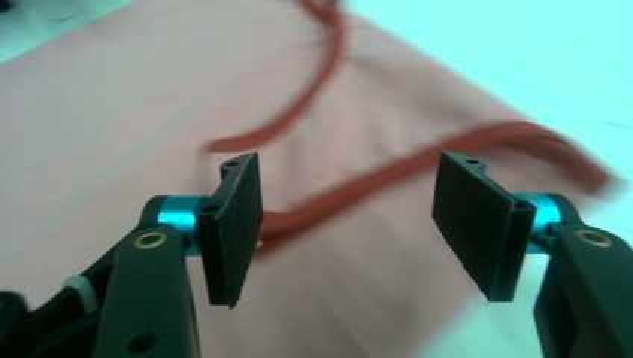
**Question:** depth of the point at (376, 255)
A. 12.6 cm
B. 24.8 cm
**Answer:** A

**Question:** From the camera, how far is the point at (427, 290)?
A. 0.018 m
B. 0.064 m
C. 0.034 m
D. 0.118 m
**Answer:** D

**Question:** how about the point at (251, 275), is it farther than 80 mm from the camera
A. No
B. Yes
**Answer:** B

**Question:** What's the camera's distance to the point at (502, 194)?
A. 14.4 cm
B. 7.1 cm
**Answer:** B

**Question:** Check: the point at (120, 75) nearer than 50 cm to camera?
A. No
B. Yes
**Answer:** B

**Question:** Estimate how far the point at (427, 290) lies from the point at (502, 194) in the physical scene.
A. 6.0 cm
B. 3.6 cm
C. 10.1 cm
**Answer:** A

